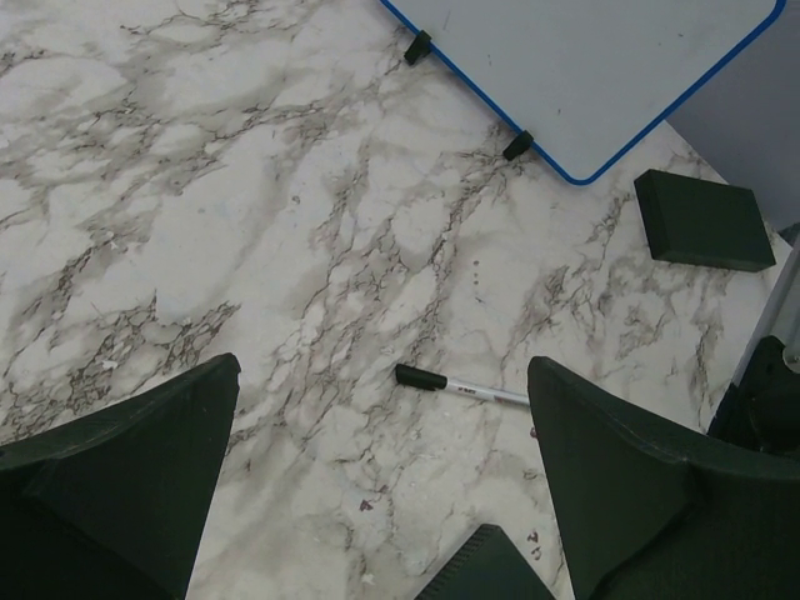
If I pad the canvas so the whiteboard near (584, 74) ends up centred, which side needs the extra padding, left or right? right
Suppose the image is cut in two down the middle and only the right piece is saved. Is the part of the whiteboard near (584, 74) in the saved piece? yes
